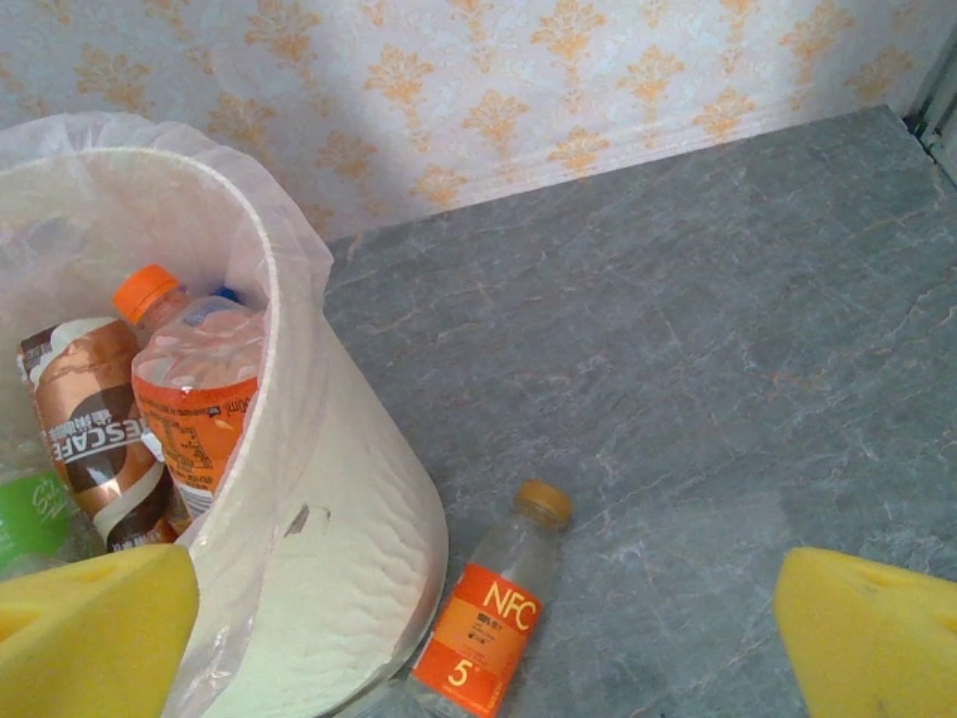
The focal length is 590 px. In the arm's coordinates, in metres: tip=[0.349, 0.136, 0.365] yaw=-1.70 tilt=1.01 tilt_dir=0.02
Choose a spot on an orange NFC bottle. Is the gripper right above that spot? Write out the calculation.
Orange NFC bottle: pixel (464, 672)
Where the gripper would land: (607, 668)
Error right in the image ≈ -0.081 m
Error up in the image ≈ -0.003 m
Image right, in the arm's axes = (cos(yaw), sin(yaw)) = (cos(-1.70), sin(-1.70)) = (-0.129, -0.992)
Image up, in the arm's axes = (-sin(yaw), cos(yaw)) = (0.992, -0.129)
Move = error right × image right + error up × image up = -0.081 × (-0.129, -0.992) + (-0.003) × (0.992, -0.129) = (0.007, 0.081) m
New position = tip + move = (0.349, 0.136) + (0.007, 0.081) = (0.356, 0.217) m
Distance to move = √(0.007² + 0.081²) = 0.081 m
Lined up (within 0.02 m)? 0.081 ≥ 0.02, so no
